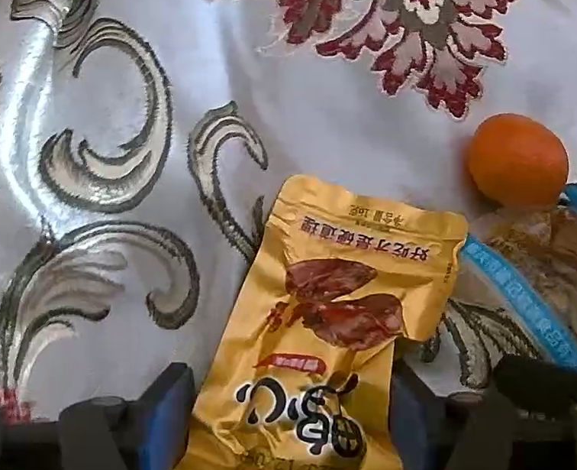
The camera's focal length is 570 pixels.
1. Find which of the spot at pixel [254, 91] and the spot at pixel [66, 348] lies farther from the camera. Reply in plain English.
The spot at pixel [254, 91] is deeper.
2. The spot at pixel [515, 33] — depth? Measure in cm. Reply in plain English.
The depth is 20.1 centimeters.
3. Please tell me the depth of the gold pouch at [320, 335] as seen from the camera. Measure in cm. Reply in plain English.
Roughly 15.2 centimeters from the viewpoint.
4. Please tell me whether the spot at pixel [475, 220] or the spot at pixel [23, 72] is farther from the camera. Reply in plain English.
It's the spot at pixel [475, 220].
